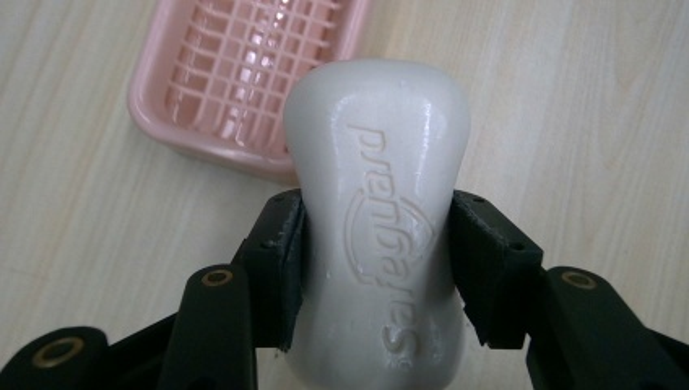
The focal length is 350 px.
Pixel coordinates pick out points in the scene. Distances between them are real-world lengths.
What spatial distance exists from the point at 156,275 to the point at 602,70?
248 millimetres

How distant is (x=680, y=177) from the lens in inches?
7.10

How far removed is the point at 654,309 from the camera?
6.90 inches

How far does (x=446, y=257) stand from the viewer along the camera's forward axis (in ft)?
0.273

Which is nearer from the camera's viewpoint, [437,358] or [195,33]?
[437,358]

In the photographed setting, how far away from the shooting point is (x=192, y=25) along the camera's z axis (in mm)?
158

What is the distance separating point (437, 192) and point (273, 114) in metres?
0.105

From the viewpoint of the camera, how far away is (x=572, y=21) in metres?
0.185

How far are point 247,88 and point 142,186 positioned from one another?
0.071 meters

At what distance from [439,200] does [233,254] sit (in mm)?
121

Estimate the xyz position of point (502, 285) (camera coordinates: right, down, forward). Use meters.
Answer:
(0.031, 0.017, 0.068)

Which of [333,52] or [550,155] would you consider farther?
[550,155]

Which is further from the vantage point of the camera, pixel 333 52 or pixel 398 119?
pixel 333 52

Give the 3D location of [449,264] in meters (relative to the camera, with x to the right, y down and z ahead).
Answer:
(0.025, 0.017, 0.085)

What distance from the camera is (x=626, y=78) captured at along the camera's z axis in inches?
7.23

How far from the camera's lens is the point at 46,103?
0.567 ft

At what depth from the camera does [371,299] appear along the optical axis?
0.075 m
